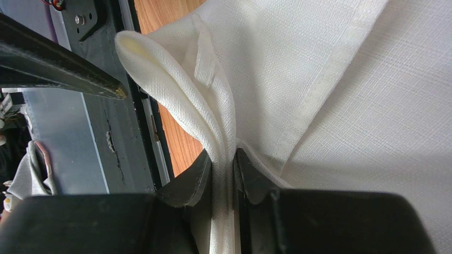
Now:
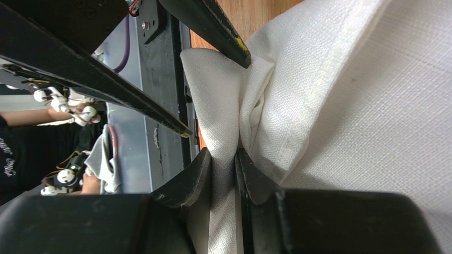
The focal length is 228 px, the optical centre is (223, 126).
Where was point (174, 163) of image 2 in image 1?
[137, 164]
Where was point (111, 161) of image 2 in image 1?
[45, 181]
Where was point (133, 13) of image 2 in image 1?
[58, 6]
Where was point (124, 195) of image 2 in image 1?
on the gripper
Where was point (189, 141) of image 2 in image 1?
[150, 138]
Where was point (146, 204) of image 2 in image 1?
on the gripper
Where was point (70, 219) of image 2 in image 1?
on the gripper
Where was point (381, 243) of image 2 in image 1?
on the gripper
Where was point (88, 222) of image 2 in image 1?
on the gripper
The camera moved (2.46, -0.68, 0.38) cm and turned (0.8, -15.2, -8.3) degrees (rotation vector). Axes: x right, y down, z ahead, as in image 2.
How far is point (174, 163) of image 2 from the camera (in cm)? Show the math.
In image 1: (137, 164)
Lens distortion: small
Without the rotation = (137, 164) rotated by (-0.8, 15.2, 8.3) degrees = (196, 157)
Shift in x = 196 - 174 = 22 px
Pixels from centre = 196 - 223 = -27 px
Depth = (focal length * move right - pixels from centre * move ahead) / shift = (228 * 2.46 - (-27) * 0.38) / 22 = (560.88 - (-10.26)) / 22 = 571.14 / 22 = 26.0 cm
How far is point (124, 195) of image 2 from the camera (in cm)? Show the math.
In image 1: it moves with the camera, so can't triangulate
Estimated depth ~ 3.4 cm
